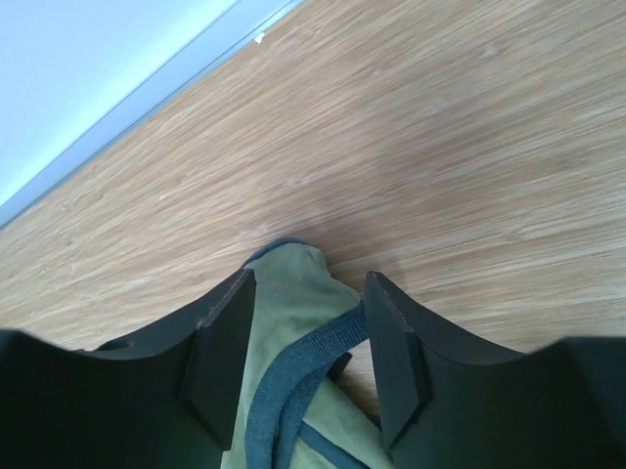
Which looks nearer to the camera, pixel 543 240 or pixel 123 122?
pixel 543 240

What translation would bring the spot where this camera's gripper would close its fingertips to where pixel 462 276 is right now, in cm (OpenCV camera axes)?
(6.7, 0.0, 1.7)

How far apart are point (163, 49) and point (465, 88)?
0.609 feet

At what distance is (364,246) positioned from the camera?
0.622ft

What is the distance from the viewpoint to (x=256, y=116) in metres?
0.216

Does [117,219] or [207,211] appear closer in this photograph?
[207,211]

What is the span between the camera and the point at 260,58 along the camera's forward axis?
210 mm

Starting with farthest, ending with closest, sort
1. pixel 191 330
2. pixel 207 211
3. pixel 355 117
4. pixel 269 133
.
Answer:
pixel 207 211 > pixel 269 133 > pixel 355 117 > pixel 191 330

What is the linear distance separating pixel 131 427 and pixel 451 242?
0.143 meters

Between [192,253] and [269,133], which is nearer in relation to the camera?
[269,133]

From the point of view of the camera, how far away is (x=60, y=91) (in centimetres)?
26.2

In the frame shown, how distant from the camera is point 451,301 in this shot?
0.557 ft

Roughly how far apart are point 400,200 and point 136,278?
0.719ft

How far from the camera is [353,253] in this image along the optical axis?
19.3cm

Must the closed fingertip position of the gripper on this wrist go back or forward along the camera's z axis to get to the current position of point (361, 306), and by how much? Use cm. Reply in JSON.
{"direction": "forward", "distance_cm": 2.3}

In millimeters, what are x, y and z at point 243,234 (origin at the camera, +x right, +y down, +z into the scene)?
(-43, 1, 231)

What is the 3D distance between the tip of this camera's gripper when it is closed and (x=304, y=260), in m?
0.039

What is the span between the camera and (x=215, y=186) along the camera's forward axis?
239mm

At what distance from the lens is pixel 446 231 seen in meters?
0.168

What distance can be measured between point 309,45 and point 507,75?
9.6cm

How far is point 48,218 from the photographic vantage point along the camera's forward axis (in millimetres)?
362

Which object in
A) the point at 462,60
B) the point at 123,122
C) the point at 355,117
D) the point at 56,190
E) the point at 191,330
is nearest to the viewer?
the point at 191,330

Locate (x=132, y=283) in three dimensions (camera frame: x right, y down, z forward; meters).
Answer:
(-0.143, 0.039, 0.300)

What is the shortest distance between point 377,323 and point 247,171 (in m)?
0.136

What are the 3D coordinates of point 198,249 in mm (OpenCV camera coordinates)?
(-77, 10, 254)

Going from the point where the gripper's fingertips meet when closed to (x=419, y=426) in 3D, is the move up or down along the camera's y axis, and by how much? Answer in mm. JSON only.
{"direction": "down", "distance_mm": 19}

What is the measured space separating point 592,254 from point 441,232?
56 mm
